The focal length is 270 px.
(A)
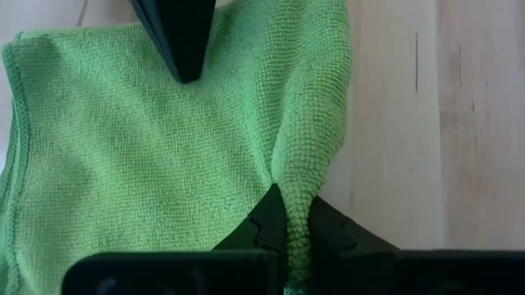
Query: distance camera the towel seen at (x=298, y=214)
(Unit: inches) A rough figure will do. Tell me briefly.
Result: The camera is separated from the towel seen at (x=298, y=214) by 3 inches.
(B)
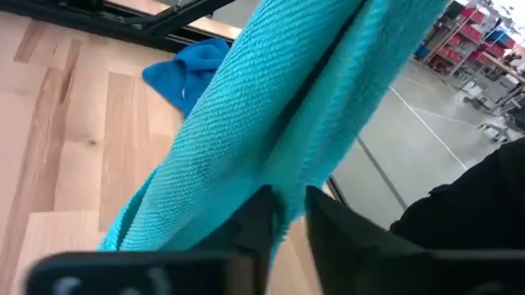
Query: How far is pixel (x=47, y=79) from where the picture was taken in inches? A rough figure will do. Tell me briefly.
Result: Along the camera's viewing axis, pixel (x=47, y=79) is 11 inches out.
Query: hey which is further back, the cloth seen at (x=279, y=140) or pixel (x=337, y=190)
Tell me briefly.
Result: Of the cloth seen at (x=279, y=140) and pixel (x=337, y=190), the one sitting further away is pixel (x=337, y=190).
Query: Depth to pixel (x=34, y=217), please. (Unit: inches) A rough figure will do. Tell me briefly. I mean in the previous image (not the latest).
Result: The estimated depth of pixel (x=34, y=217) from the camera is 5 inches.
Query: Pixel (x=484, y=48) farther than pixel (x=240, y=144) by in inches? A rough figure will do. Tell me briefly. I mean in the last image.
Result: The extra depth of pixel (x=484, y=48) over pixel (x=240, y=144) is 159 inches.
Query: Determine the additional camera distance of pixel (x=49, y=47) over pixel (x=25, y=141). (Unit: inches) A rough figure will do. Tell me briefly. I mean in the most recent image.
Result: The depth gap between pixel (x=25, y=141) and the farther pixel (x=49, y=47) is 3 inches.
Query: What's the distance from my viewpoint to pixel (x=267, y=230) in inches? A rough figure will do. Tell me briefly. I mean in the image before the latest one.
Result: Pixel (x=267, y=230) sits 3 inches from the camera.
